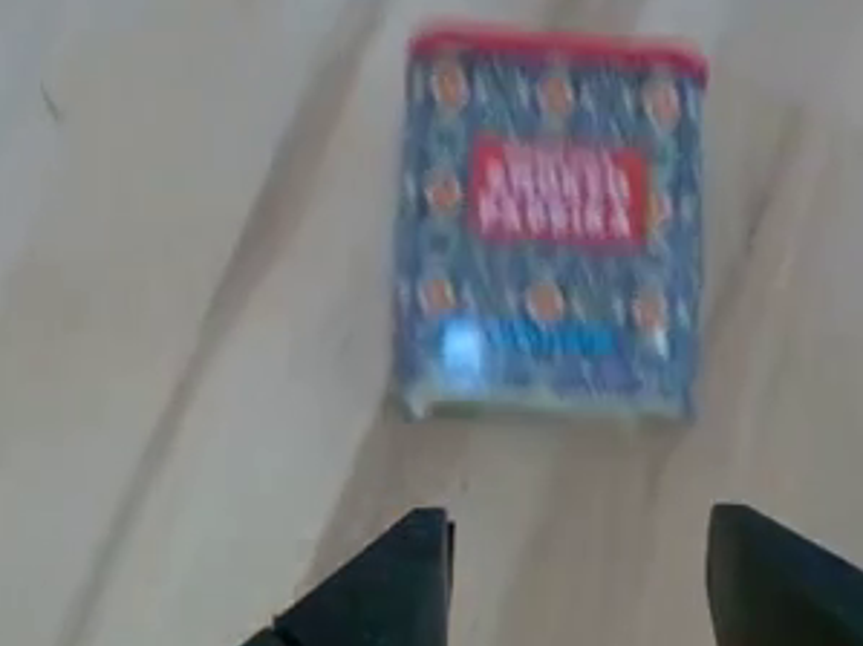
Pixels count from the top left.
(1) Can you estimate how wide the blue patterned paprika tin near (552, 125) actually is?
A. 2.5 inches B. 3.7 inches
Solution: A.
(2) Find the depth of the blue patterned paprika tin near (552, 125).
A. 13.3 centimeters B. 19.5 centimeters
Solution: B.
